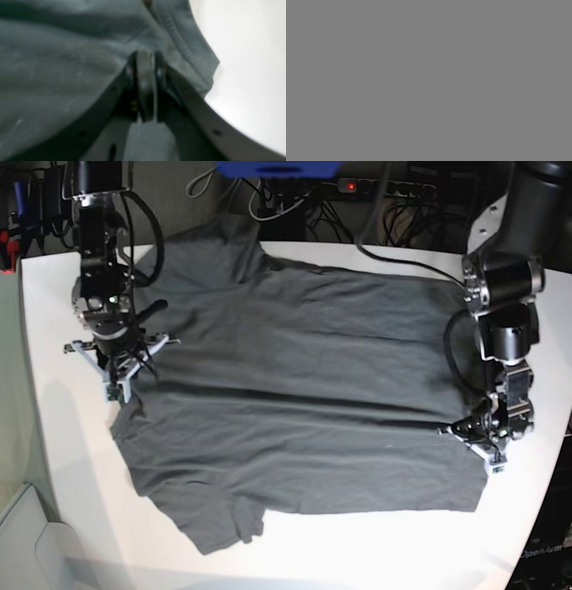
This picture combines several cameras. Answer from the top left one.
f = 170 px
Measured from the camera, point (113, 48) is 5.9 inches away.
The depth at point (13, 149) is 5.5 inches.
The estimated distance from point (13, 149) to point (131, 79) is 4.8 inches.
The camera sees point (191, 157) at a depth of 2.8 inches.
